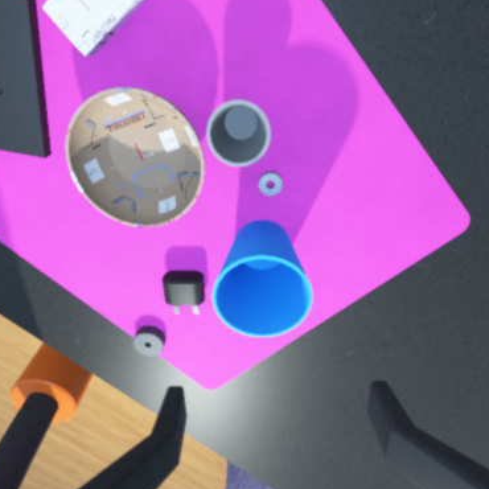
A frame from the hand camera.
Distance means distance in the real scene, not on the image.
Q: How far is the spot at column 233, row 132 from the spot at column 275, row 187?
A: 61 mm.
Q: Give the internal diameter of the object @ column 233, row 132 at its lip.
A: 44 mm.
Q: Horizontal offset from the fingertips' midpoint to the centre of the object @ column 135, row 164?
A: 110 mm.
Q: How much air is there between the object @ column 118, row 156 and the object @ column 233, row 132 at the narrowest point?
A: 8 mm.
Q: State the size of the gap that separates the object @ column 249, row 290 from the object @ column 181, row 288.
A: 38 mm.
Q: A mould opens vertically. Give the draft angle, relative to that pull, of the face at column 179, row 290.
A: 88°.
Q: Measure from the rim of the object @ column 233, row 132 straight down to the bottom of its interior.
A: 43 mm.
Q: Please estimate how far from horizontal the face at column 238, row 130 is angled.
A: 1°.
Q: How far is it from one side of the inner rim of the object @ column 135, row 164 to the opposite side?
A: 109 mm.
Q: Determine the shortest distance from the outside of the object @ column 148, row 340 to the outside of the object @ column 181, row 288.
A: 42 mm.
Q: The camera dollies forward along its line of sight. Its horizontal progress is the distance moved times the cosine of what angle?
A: 62°.
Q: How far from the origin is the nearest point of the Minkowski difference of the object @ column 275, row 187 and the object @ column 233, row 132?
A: 31 mm.
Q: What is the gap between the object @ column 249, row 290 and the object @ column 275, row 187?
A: 27 mm.
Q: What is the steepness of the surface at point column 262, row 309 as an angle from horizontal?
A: 82°.
